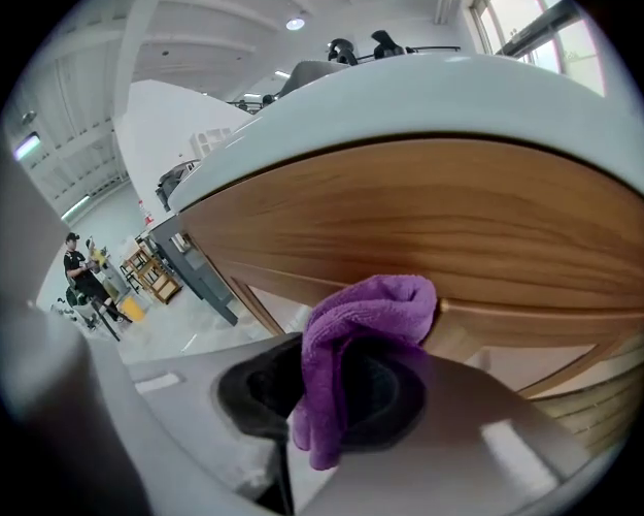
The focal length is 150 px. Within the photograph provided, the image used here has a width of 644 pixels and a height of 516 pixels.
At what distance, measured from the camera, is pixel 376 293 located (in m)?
0.08

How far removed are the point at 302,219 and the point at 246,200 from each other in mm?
49

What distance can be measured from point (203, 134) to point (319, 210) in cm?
448.4

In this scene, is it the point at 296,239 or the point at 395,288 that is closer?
the point at 395,288

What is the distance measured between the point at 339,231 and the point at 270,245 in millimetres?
58

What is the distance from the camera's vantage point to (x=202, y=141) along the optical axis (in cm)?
246.5

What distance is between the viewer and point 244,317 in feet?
3.29

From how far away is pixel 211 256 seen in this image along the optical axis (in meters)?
0.21

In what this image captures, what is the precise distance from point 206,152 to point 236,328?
383.3 cm

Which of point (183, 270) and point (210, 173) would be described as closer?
point (210, 173)

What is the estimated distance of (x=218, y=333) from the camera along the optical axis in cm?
93.0

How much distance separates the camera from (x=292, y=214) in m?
0.10

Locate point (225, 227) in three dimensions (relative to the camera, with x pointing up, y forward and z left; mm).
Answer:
(29, 137, 95)

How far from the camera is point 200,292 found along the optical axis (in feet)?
2.51

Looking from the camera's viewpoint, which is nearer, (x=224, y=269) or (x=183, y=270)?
(x=224, y=269)

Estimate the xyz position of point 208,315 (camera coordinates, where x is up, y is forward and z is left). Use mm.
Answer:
(-481, 1101, 949)

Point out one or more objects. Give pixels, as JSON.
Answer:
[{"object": "purple cloth", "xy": [366, 323]}]

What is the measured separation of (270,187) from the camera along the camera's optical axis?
9.5 cm
